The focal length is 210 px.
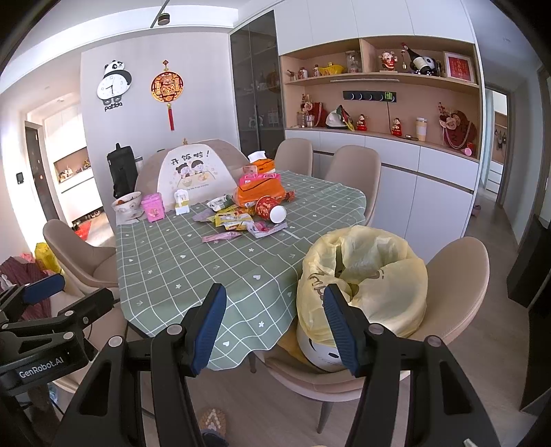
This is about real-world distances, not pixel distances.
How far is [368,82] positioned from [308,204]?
1392 millimetres

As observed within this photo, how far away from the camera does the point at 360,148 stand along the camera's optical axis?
3.854ft

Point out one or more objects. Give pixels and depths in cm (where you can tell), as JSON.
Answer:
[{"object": "beige chair", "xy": [458, 275]}, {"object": "orange packet", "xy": [260, 191], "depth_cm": 64.3}, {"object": "tipped red paper cup", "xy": [270, 208], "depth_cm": 56.1}]

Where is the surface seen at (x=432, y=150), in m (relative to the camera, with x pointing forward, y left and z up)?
(0.948, -0.965, 0.504)

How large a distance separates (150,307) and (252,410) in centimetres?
77.7

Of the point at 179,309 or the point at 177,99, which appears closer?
the point at 179,309

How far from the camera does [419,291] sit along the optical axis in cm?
27.9

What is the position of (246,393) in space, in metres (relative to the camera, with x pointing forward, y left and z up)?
(0.804, 0.133, -0.777)

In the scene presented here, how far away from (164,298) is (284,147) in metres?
1.58

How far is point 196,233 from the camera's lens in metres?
0.61

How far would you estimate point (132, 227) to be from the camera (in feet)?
2.25

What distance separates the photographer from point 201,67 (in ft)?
5.75

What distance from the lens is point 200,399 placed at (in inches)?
29.66

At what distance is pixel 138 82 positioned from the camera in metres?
1.41

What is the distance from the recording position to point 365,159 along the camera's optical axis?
3.763 ft

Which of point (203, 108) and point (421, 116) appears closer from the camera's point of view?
point (421, 116)

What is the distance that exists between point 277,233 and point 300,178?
50.6 cm

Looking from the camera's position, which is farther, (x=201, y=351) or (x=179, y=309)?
(x=179, y=309)
